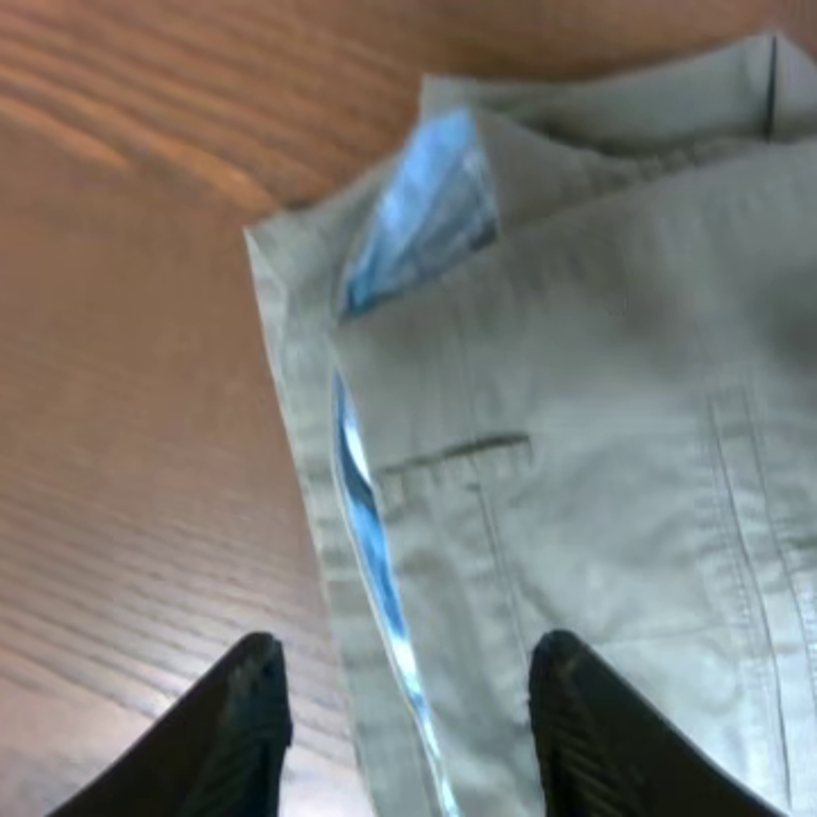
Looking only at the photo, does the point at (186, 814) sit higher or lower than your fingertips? lower
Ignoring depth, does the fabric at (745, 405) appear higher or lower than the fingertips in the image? higher
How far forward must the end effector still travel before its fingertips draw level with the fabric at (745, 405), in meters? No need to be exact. 0.16 meters
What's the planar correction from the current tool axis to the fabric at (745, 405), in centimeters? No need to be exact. 11 centimeters to the right; 4 centimeters down
